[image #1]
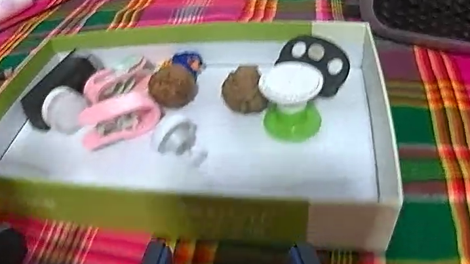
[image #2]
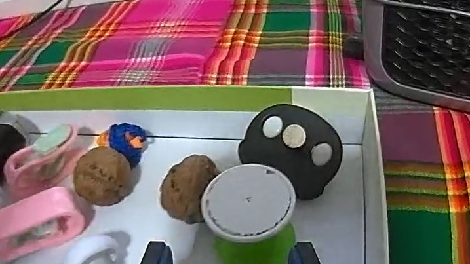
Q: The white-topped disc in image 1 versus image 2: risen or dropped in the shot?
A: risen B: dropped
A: A: risen
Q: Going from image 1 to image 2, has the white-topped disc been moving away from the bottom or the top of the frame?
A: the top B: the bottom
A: A: the top
